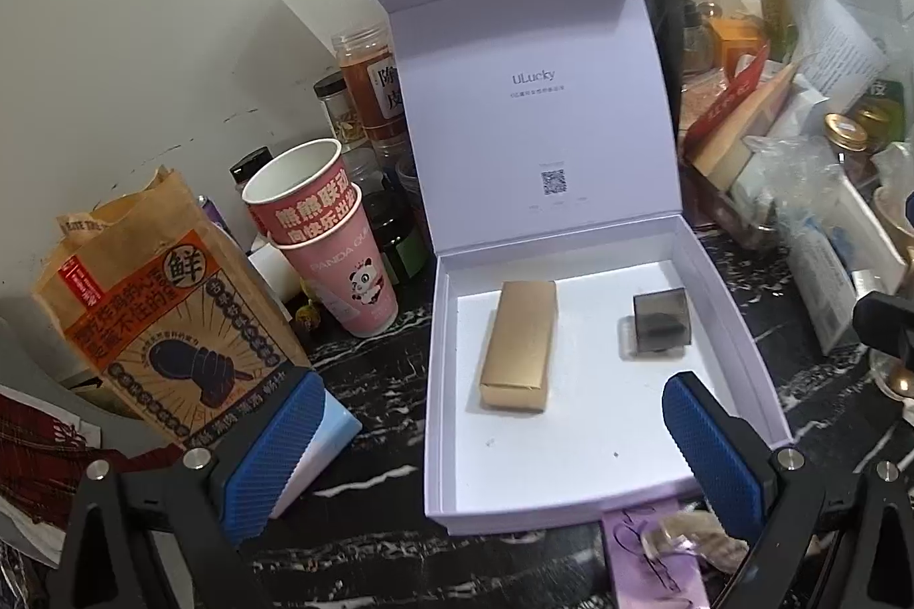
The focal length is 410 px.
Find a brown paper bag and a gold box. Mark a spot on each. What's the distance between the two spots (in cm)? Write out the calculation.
Brown paper bag: pixel (146, 287), depth ≈ 20.5 cm
Gold box: pixel (518, 347), depth ≈ 29.0 cm
Difference in the image plane ≈ 26.1 cm
Depth difference = 29.0 - 20.5 = 8.5 cm
Distance = √(difference in the image plane² + depth difference²) = √(26.1² + 8.5²) = 27.4 cm
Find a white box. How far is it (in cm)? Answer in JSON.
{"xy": [526, 57], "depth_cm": 31.0}
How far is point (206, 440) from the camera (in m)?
0.269
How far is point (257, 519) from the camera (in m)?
0.063
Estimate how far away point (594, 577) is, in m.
0.191
